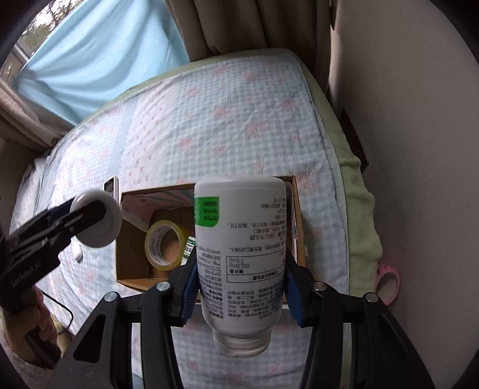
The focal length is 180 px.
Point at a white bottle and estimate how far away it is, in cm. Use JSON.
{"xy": [241, 263], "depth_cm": 7.6}
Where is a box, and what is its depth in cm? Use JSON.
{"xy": [132, 283], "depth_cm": 25.7}
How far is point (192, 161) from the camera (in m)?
0.40
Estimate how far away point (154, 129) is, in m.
0.47
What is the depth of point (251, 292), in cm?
7.7
